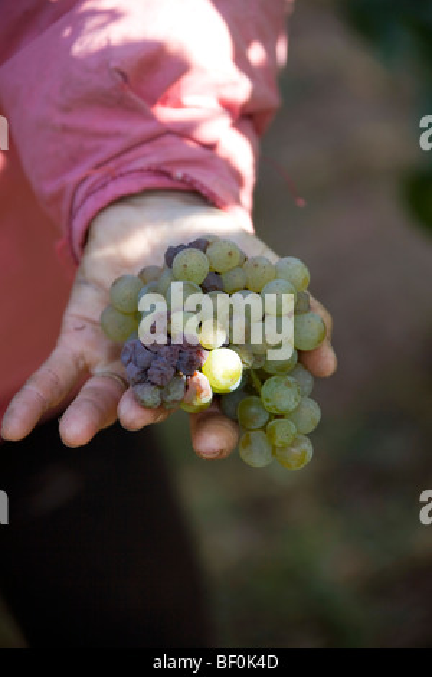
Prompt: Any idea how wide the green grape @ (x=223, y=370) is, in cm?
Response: 1.3 cm

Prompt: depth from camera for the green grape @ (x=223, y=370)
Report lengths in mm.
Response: 415 mm

